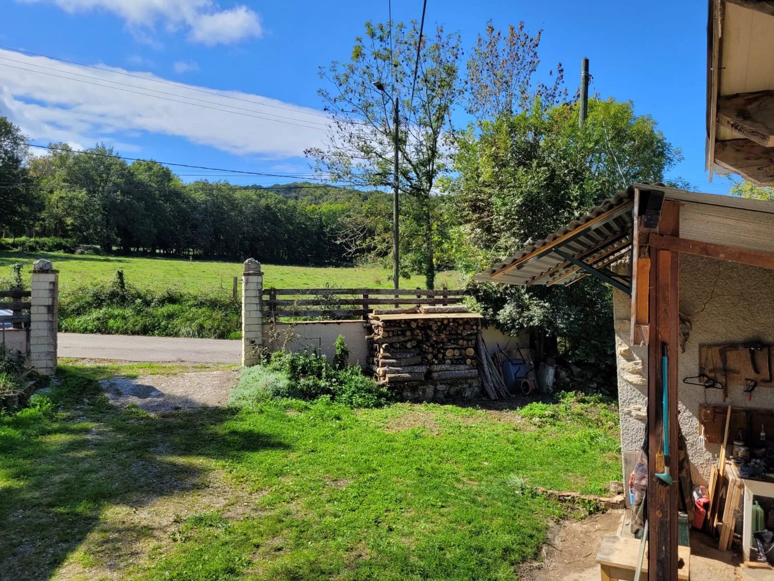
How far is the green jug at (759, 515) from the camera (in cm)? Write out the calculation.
Endpoints: (757, 501), (757, 532)
Actual size ≈ 24.8 cm
Size in the image = 532 - 501 = 31 px
Focal length ≈ 490 px
Distance from the camera = focal length * actual size / size in the image = 490 * 24.8 / 31 = 392.0 cm
